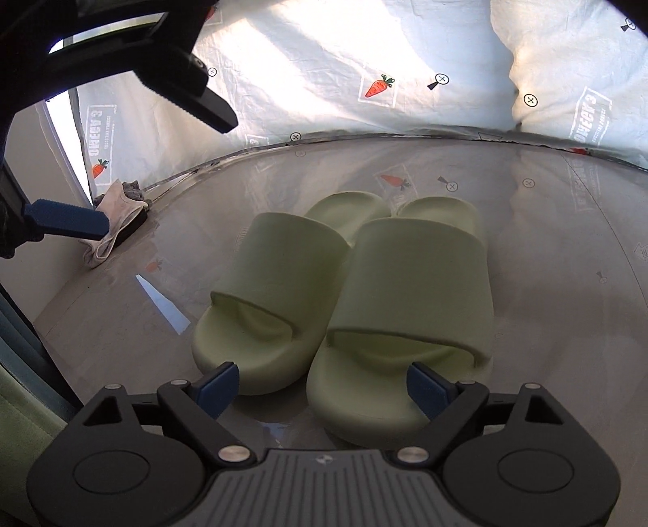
How much distance separates the camera from the surface at (514, 172)? -> Its depth is about 0.366 m.
Camera-to-surface at (506, 120) range? -> I'd say 0.450 m.
Work out how far the white sheet at (324, 61) is from the camera's viewpoint. -> Somewhere near 0.510 m.
